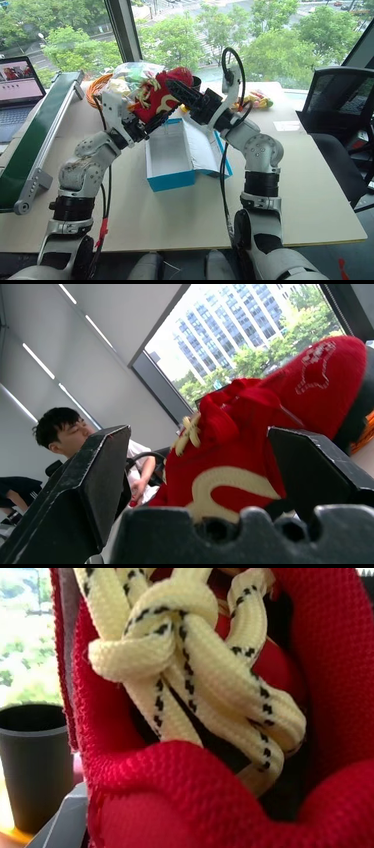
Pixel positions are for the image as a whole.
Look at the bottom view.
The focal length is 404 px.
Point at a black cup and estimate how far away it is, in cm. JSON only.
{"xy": [32, 759], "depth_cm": 36.3}
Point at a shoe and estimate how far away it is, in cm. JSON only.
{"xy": [245, 824], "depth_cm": 5.3}
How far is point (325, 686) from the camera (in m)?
0.064
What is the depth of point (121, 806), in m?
0.057
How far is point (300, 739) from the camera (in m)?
0.065
